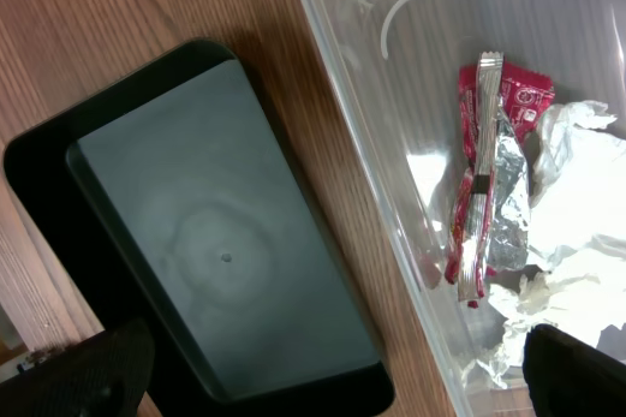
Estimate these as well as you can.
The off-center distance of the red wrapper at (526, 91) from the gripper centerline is 9.6 centimeters right.
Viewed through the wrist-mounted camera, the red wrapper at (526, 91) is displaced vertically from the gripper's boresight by 3.5 centimeters up.
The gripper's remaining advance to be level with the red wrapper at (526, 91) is 13.3 centimeters.
